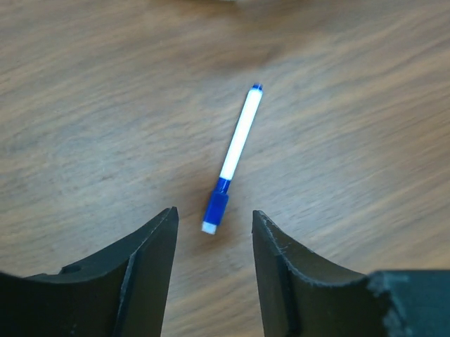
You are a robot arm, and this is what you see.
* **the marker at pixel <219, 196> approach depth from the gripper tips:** 3.4 cm
